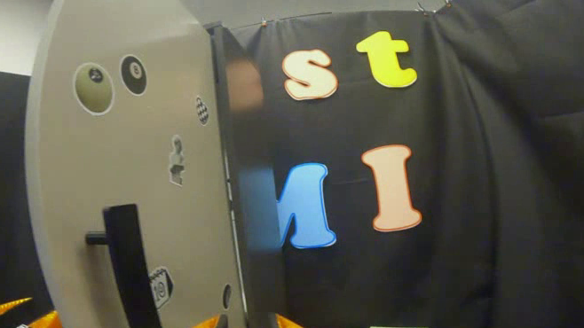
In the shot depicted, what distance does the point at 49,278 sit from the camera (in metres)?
0.094

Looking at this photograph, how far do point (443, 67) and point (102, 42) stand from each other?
1009mm

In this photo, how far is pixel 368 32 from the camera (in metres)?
0.957

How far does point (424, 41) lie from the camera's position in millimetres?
902

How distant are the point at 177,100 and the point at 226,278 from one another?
27.3cm

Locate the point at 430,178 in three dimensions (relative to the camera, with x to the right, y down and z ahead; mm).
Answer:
(433, 39, 807)

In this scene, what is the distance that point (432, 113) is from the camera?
2.770 ft

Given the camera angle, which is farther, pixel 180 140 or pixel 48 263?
pixel 180 140

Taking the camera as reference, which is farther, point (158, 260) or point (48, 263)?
point (158, 260)

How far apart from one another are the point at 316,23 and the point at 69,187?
1129 millimetres

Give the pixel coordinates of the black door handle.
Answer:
(131, 280)

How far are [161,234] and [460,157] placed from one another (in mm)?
857

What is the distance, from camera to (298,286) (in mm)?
799

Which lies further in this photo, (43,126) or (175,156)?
(175,156)

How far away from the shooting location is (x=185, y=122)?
0.306m

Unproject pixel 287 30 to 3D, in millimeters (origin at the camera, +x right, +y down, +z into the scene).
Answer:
(1, -612, 1023)

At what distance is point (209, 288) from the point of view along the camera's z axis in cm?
28.9

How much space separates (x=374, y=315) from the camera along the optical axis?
749mm
